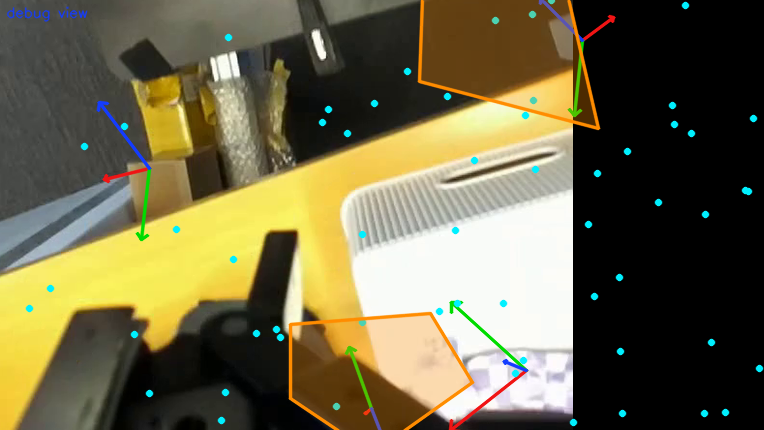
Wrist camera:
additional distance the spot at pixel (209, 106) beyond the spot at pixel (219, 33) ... 62 cm
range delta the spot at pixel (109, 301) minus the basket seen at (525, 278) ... 20 cm
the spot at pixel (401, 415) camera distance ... 9 cm
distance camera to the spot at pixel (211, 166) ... 109 cm
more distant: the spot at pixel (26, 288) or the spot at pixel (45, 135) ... The spot at pixel (45, 135)
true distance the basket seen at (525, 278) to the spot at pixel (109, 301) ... 39 cm
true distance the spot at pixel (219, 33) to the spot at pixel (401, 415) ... 49 cm
